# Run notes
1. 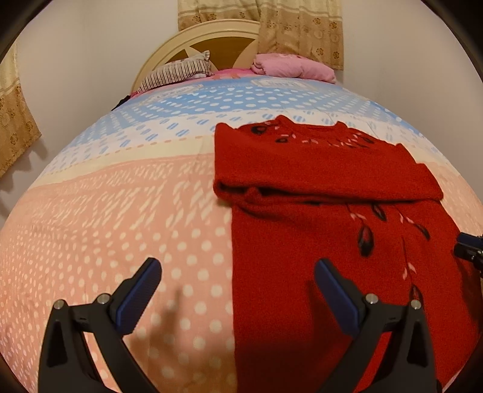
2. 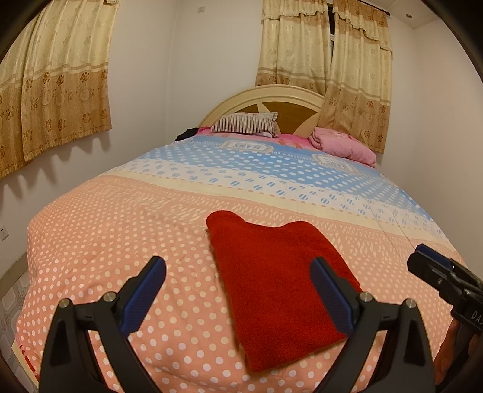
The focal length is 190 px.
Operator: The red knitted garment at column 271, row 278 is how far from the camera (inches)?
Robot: 8.8 inches
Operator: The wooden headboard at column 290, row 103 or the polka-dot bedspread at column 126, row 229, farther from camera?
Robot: the wooden headboard
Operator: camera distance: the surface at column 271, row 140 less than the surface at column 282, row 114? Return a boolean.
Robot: true
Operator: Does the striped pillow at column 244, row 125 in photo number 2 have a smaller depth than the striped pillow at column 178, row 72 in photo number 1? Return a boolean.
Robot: false
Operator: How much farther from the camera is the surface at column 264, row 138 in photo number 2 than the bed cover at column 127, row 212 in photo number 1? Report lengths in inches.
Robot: 47.1 inches
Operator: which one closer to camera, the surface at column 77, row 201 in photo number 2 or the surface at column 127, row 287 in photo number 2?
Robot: the surface at column 127, row 287 in photo number 2
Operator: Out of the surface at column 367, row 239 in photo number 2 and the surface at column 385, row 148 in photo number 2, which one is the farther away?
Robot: the surface at column 385, row 148 in photo number 2
